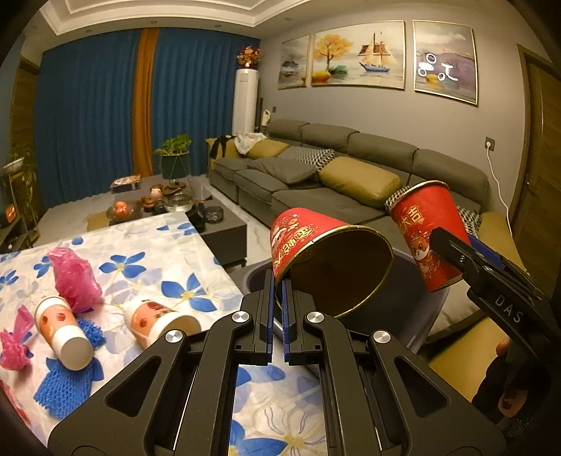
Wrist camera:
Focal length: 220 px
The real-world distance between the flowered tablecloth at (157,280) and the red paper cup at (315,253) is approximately 0.27 meters.
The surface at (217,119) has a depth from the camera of 2.95 meters.
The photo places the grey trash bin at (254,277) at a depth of 0.28 meters.
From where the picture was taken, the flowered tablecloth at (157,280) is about 0.30 meters away.
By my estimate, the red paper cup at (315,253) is 0.18 meters from the camera.
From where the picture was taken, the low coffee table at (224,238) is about 0.97 meters away.
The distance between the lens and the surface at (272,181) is 1.69 meters.
